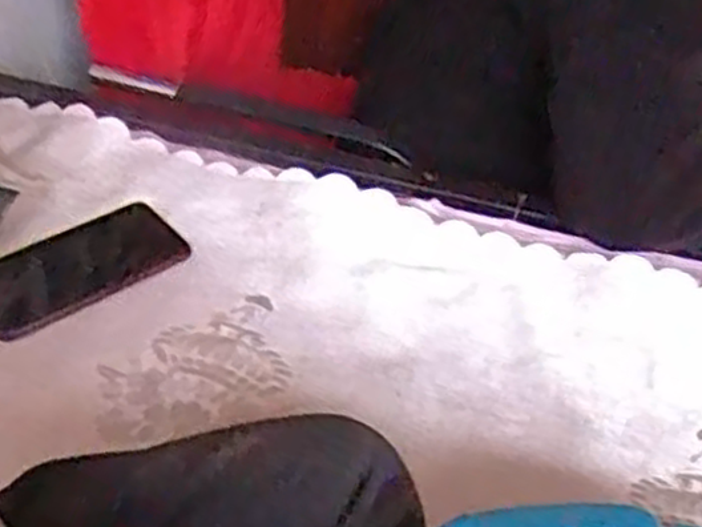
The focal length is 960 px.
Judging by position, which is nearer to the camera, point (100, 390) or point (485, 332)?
point (100, 390)

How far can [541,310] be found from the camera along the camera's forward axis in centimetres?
74.7

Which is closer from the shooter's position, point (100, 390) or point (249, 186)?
point (100, 390)

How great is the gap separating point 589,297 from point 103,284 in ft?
1.247

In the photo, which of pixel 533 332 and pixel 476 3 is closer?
pixel 533 332

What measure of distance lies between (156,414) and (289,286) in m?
0.165

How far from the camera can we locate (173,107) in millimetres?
1068

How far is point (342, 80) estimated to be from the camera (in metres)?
1.548

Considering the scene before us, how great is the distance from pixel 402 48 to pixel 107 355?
926 mm

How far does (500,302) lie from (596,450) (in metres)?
0.153

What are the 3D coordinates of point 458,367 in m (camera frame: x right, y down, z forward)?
(0.078, 0.076, 0.701)

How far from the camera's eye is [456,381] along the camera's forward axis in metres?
0.690

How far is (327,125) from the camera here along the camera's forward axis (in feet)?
3.421

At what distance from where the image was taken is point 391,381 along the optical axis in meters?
0.682

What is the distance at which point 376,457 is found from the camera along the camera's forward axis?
0.478 meters

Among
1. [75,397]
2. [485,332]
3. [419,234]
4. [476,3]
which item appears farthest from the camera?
[476,3]

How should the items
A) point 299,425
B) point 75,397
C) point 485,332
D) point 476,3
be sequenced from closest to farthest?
point 299,425, point 75,397, point 485,332, point 476,3

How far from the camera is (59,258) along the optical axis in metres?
0.738

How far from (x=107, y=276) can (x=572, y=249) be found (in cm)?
38.5

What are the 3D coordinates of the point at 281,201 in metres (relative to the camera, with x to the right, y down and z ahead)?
(-0.060, -0.053, 0.818)

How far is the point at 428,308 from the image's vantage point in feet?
2.447

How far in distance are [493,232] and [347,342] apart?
0.612 ft

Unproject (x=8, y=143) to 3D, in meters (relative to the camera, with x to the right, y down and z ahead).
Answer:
(-0.301, -0.106, 0.839)
